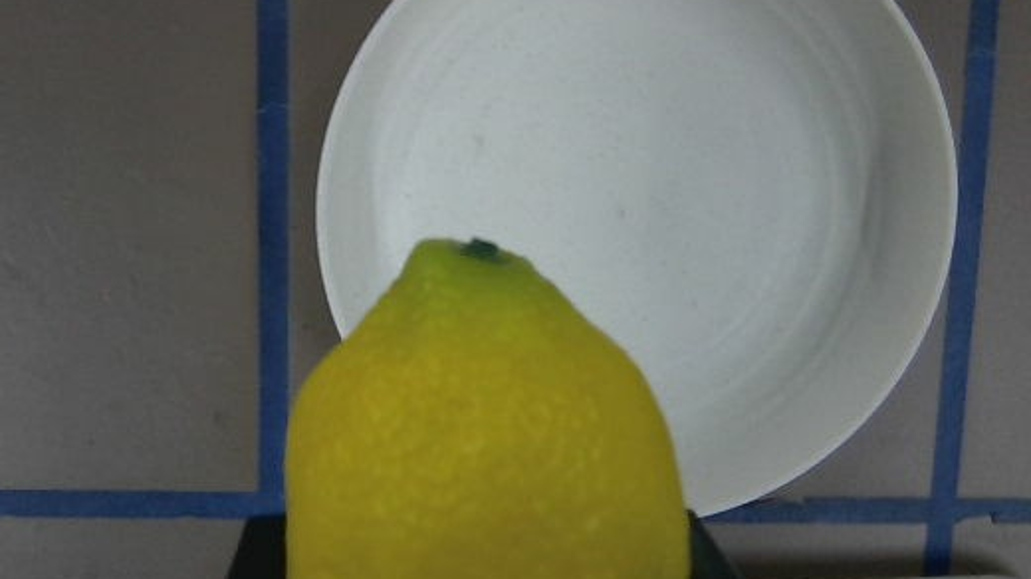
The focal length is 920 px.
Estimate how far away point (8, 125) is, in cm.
29.4
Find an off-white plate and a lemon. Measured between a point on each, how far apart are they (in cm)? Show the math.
Off-white plate: pixel (645, 86), depth ≈ 29.8 cm
Lemon: pixel (486, 518), depth ≈ 12.0 cm
Difference in the image plane ≈ 10.7 cm
Depth difference = 29.8 - 12.0 = 17.8 cm
Straight-line distance = √(difference in the image plane² + depth difference²) = √(10.7² + 17.8²) = 20.8 cm
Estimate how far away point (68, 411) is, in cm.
30.8
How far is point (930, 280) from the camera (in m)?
0.291
